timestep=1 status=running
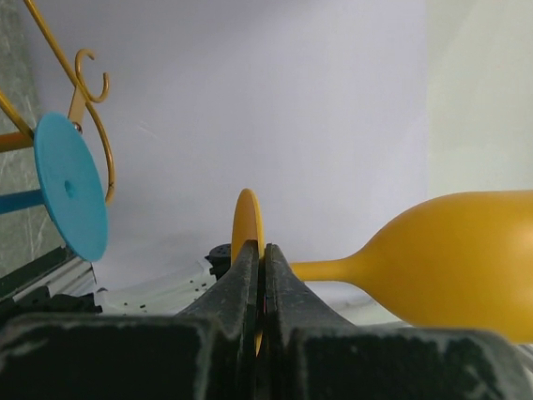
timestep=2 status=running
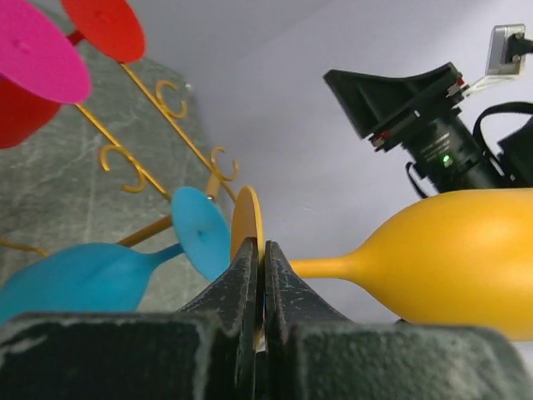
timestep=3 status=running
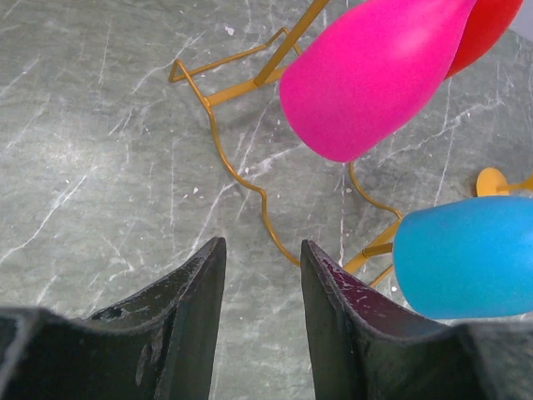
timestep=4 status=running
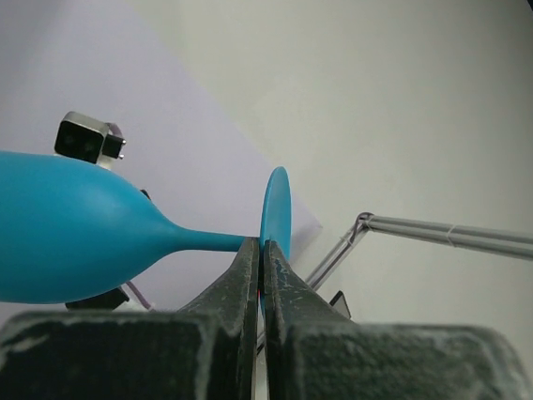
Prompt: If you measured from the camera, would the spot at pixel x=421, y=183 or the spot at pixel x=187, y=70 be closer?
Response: That would be the spot at pixel x=187, y=70.

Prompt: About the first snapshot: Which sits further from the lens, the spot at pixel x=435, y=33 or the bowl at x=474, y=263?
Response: The spot at pixel x=435, y=33 is deeper.

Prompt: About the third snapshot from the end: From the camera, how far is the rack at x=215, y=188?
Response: It's 12.6 in away.

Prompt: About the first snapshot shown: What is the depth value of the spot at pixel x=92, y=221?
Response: Close to 7.7 in.

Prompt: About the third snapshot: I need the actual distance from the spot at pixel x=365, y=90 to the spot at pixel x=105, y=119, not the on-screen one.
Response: approx 11.2 in

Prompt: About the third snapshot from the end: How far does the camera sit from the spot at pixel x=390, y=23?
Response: It's roughly 33.4 in from the lens.

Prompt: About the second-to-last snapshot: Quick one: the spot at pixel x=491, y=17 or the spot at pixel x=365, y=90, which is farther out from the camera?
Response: The spot at pixel x=491, y=17 is further.

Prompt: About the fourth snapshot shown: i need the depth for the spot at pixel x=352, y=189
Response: About 41.7 in from the camera.

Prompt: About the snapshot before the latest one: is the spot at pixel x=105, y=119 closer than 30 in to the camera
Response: Yes.

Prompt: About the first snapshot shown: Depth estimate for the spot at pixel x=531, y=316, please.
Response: That's 6.1 in.

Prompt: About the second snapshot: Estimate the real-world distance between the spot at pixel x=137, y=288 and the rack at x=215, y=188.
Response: The distance is about 4.1 in.

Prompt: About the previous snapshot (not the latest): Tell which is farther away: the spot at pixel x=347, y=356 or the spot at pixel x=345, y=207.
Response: The spot at pixel x=345, y=207, it's more distant.

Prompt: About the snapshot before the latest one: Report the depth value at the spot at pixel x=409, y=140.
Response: The camera is 22.0 in from the spot at pixel x=409, y=140.

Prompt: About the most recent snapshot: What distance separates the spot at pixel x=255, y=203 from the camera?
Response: Roughly 37.2 in from the viewpoint.

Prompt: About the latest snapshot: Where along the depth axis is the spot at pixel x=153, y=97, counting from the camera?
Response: Approximately 32.8 in.

